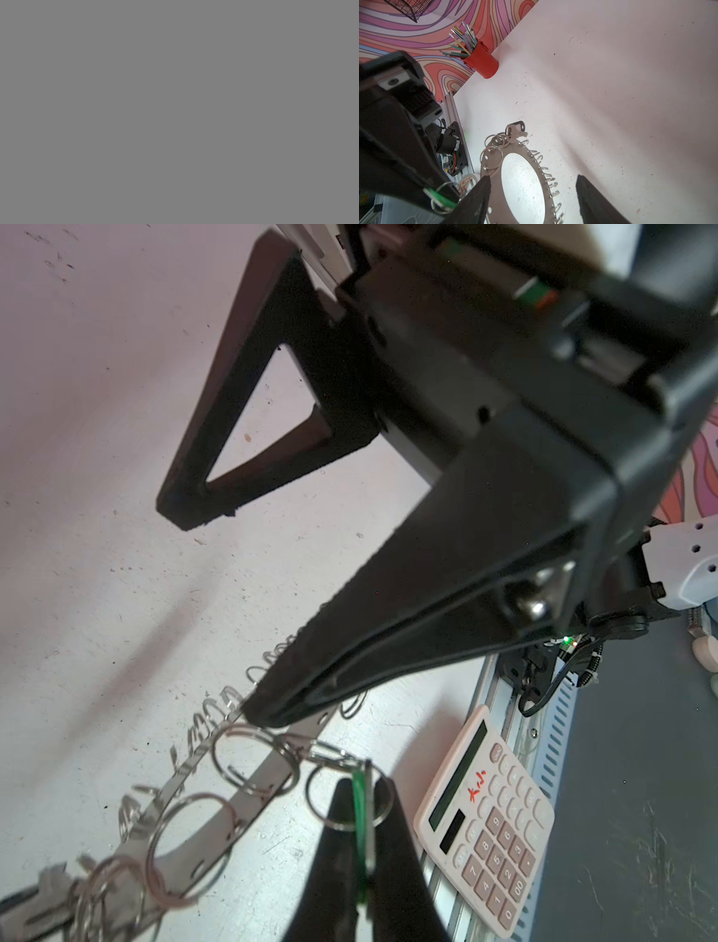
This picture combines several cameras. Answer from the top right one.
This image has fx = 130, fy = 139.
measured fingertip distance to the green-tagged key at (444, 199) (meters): 0.06
